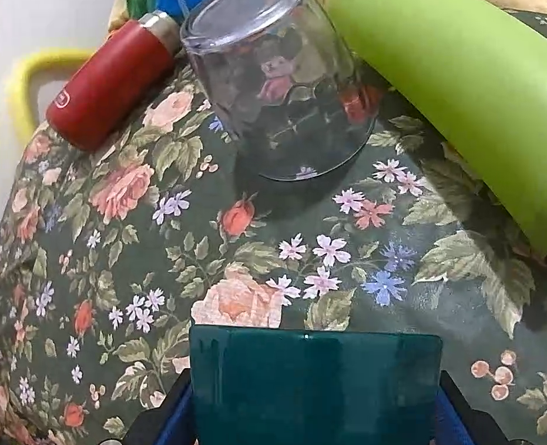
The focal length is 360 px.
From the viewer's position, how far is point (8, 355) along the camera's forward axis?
0.311 metres

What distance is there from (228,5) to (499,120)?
0.108 meters

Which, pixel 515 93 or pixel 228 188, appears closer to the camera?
pixel 515 93

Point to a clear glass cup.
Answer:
(281, 84)

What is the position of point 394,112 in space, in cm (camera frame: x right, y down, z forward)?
(5.8, -5.6, 16.9)

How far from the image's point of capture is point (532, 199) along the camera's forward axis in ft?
0.290

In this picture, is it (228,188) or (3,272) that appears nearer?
(228,188)

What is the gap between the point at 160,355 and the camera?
164 millimetres

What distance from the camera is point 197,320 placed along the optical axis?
0.163m

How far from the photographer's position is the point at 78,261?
22.7 centimetres

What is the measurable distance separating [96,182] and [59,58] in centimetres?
117.1

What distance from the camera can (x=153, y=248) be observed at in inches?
7.72

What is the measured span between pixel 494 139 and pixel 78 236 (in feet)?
0.842

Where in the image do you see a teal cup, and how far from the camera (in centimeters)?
[315, 401], 8.4 centimeters

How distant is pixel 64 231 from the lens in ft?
0.826

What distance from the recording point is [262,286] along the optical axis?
0.515 ft

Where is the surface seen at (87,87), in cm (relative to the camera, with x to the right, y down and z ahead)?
(-14.3, -10.8, 24.1)

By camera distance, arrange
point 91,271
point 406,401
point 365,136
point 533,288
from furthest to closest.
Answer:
1. point 91,271
2. point 365,136
3. point 533,288
4. point 406,401

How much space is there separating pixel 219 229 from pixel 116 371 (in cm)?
9.6
